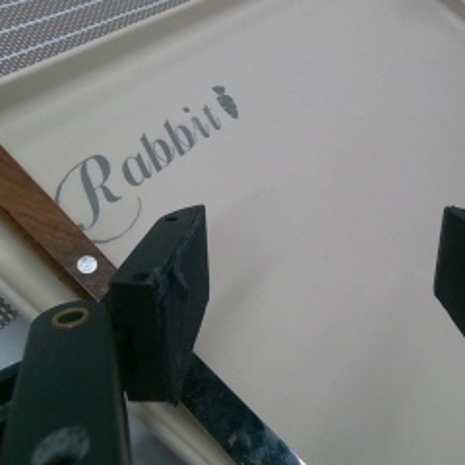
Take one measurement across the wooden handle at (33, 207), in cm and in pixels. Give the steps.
Real size ~ 1.3 cm
Edge pixels: (16, 225), (45, 196)
Apparent size = sqrt((45 - 16)**2 + (225 - 196)**2) = 41 px
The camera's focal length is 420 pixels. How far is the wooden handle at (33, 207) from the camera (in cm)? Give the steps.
Depth = focal length * real size / apparent size = 420 * 1.3 / 41 = 13.3 cm
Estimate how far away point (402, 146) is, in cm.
23.8
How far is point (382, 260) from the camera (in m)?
0.192
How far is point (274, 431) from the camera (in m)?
0.138
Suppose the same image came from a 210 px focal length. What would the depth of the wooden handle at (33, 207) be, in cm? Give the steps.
Depth = focal length * real size / apparent size = 210 * 1.3 / 41 = 6.7 cm
